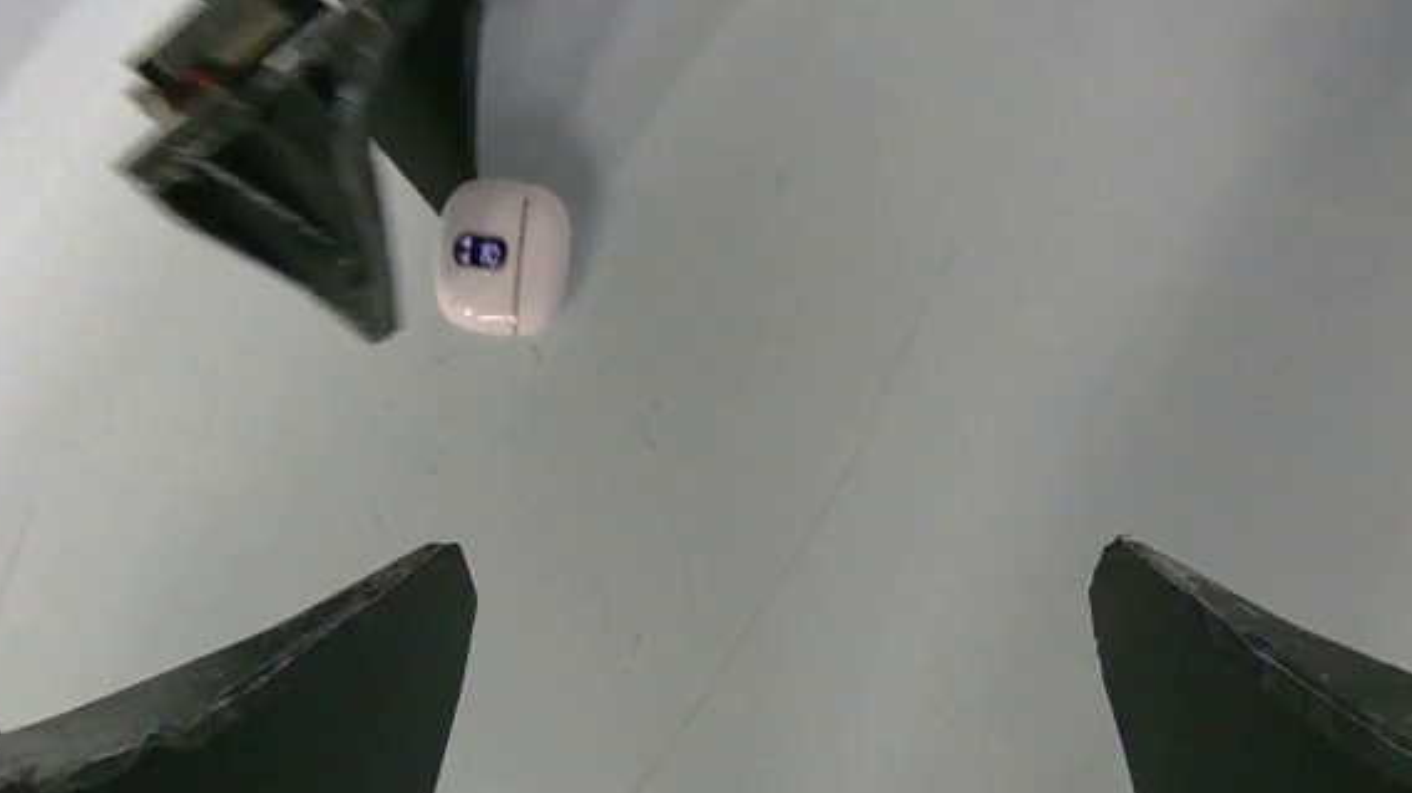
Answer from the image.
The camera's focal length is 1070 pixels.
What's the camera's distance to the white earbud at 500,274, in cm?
Approx. 37.3 centimetres.
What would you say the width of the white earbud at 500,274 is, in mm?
Approx. 44 millimetres.
